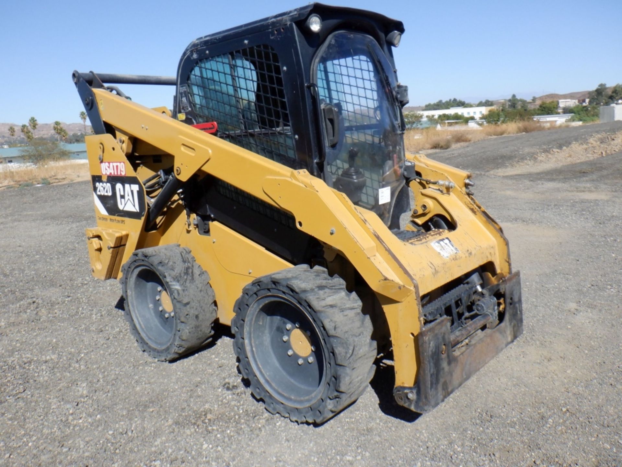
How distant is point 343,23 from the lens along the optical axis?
3.37m

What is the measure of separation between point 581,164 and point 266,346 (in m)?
13.7

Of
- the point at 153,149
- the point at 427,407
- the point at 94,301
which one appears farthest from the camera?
the point at 94,301

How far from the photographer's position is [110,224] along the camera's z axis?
15.0ft

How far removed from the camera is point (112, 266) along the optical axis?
4539 millimetres

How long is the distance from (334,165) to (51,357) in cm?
272

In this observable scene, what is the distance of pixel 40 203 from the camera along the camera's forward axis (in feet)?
41.8

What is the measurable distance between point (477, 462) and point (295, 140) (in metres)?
2.07

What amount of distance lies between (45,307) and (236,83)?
326 cm

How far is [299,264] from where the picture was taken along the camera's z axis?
336cm

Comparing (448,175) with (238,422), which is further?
(448,175)

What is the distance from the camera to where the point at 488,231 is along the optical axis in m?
3.82

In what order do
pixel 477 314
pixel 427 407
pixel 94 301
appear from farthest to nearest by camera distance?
pixel 94 301 → pixel 477 314 → pixel 427 407

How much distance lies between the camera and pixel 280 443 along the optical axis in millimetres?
2961

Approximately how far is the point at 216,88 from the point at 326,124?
99cm

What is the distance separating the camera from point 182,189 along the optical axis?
12.9ft

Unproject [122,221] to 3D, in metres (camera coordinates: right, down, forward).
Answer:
(-1.56, -0.10, 4.42)

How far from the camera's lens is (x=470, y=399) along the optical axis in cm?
332

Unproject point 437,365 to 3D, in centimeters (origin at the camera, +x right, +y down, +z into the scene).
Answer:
(67, 70, 282)

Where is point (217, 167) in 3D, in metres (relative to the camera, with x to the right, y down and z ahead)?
(-0.59, -0.42, 3.38)

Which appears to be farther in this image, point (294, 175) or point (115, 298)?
point (115, 298)

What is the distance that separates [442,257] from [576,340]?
167 cm
